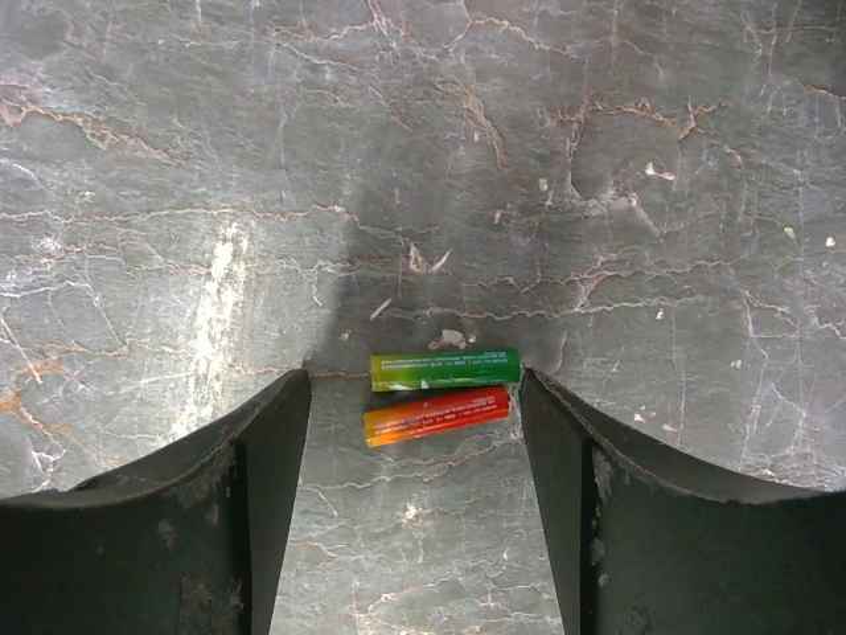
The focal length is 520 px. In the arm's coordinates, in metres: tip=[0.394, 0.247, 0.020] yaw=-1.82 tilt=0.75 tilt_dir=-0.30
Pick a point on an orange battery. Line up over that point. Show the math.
Orange battery: pixel (471, 406)
Going straight down, the gripper lands at: (412, 381)
Offset right in the image: about 0.016 m
Offset up in the image: about -0.007 m
Image right, in the arm's axes = (cos(yaw), sin(yaw)) = (cos(-1.82), sin(-1.82)) = (-0.247, -0.969)
Image up, in the arm's axes = (-sin(yaw), cos(yaw)) = (0.969, -0.247)
Move = offset right * image right + offset up * image up = 0.016 * (-0.247, -0.969) + (-0.007) * (0.969, -0.247) = (-0.011, -0.014) m
Target = tip + move = (0.394, 0.247) + (-0.011, -0.014) = (0.383, 0.233) m
Length of the move = sqrt((-0.011)^2 + (-0.014)^2) = 0.018 m
Lined up to begin with (within 0.02 m)? 0.018 < 0.02, so yes
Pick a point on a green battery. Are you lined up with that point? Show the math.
Green battery: pixel (454, 369)
Going straight down, the gripper lands at: (412, 381)
Offset right in the image: about 0.011 m
Offset up in the image: about 0.004 m
Image right, in the arm's axes = (cos(yaw), sin(yaw)) = (cos(-1.82), sin(-1.82)) = (-0.247, -0.969)
Image up, in the arm's axes = (-sin(yaw), cos(yaw)) = (0.969, -0.247)
Move = offset right * image right + offset up * image up = 0.011 * (-0.247, -0.969) + 0.004 * (0.969, -0.247) = (0.001, -0.012) m
Target = tip + move = (0.394, 0.247) + (0.001, -0.012) = (0.395, 0.235) m
Length of the move = sqrt(0.001^2 + (-0.012)^2) = 0.012 m
Lined up (within 0.02 m)? 0.012 < 0.02, so yes
